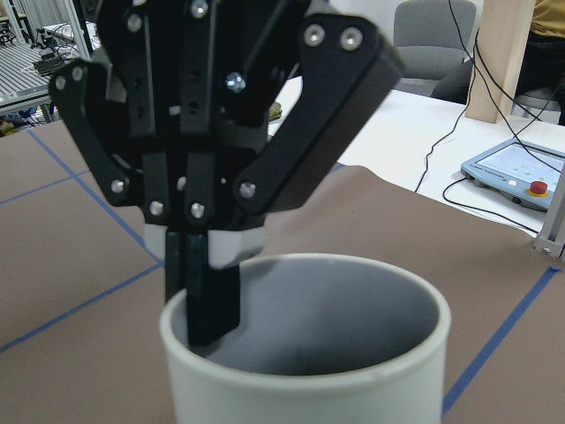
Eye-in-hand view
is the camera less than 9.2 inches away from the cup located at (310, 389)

Yes.

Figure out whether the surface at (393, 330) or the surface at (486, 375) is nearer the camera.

The surface at (393, 330).

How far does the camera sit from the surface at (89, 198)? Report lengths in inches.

30.9 inches.

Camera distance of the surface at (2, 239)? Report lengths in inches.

27.2 inches.

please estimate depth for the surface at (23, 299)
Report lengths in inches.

22.1 inches.

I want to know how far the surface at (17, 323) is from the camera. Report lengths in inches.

20.7 inches.

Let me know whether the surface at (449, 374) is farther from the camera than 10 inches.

Yes.

